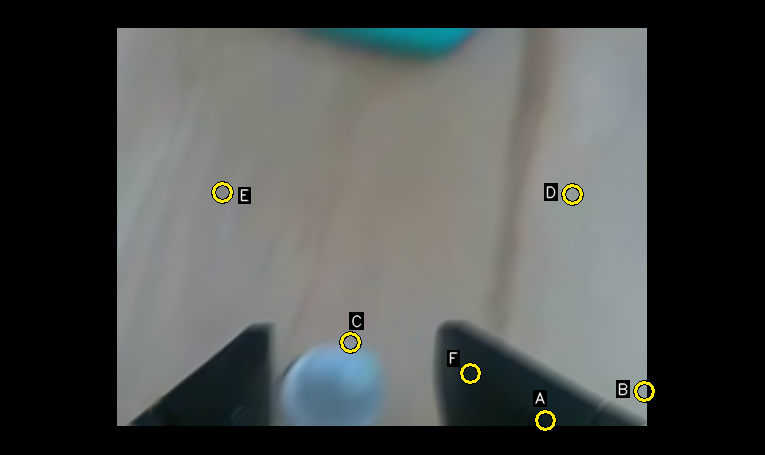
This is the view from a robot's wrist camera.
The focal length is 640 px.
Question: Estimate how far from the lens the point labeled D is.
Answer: Approximately 0.198 metres.

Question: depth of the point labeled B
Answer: It's roughly 0.178 metres from the lens.

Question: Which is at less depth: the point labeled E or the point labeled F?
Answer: It's the point labeled F.

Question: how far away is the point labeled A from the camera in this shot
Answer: 0.073 metres or so.

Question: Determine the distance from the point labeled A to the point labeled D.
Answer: 0.134 metres or so.

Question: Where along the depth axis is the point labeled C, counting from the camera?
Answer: Its depth is about 0.157 metres.

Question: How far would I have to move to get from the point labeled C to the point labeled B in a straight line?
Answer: About 0.080 metres apart.

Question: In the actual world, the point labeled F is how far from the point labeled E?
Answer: Just about 0.095 metres.

